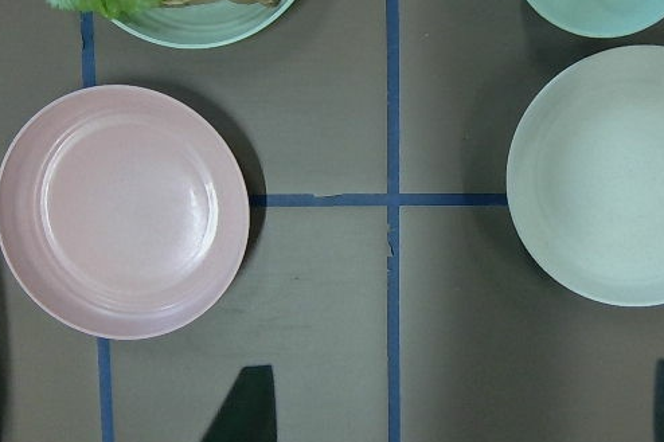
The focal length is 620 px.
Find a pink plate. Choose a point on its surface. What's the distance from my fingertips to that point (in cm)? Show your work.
Where the fingertips would meet: pixel (460, 375), depth: about 16.0 cm
Pink plate: pixel (122, 214), depth: about 50.4 cm
Ahead = object depth - fingertip depth = 50.4 - 16.0 = 34.4 cm
Right of the fingertips: about -24.8 cm
Down from the fingertips: about -0.6 cm
Distance = sqrt(ahead^2 + right^2 + down^2) = sqrt(34.4^2 + (-24.8)^2 + (-0.6)^2) = 42.4 cm
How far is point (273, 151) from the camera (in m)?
0.503
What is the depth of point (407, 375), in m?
0.520
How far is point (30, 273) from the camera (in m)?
0.506
